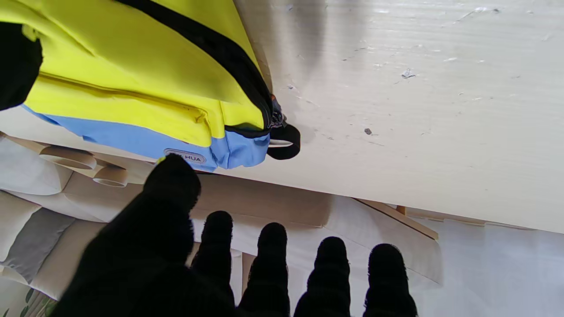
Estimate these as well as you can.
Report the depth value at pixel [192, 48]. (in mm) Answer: 177 mm
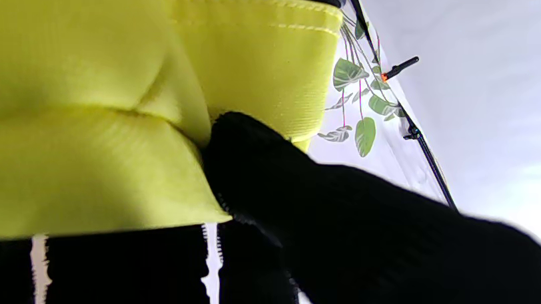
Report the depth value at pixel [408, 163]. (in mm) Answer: 1048 mm
